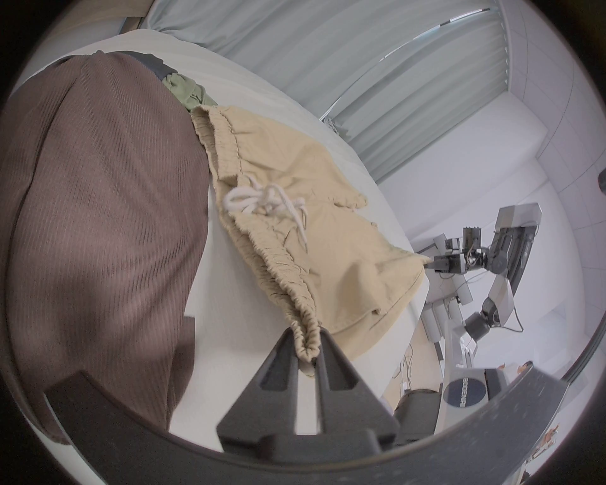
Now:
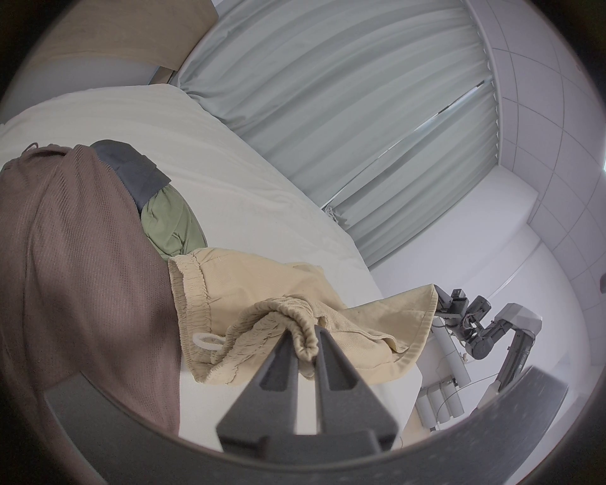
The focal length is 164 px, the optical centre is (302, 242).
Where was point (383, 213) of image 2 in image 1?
[386, 124]
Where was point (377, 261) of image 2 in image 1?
[381, 177]
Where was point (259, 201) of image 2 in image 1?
[258, 99]
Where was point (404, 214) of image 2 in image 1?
[408, 125]
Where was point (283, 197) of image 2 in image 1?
[280, 101]
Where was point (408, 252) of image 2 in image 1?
[413, 167]
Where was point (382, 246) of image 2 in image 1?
[386, 160]
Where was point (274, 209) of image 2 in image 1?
[273, 106]
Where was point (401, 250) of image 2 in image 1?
[406, 165]
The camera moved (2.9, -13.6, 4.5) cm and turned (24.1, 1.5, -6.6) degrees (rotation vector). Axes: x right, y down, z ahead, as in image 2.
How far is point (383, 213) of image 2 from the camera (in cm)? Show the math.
Match in image 1: (386, 124)
Lens distortion: too large to triangulate
Depth by eye ≈ 163.7 cm
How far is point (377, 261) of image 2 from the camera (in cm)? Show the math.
Match in image 1: (381, 177)
Lens distortion: too large to triangulate
Depth by eye ≈ 222.2 cm
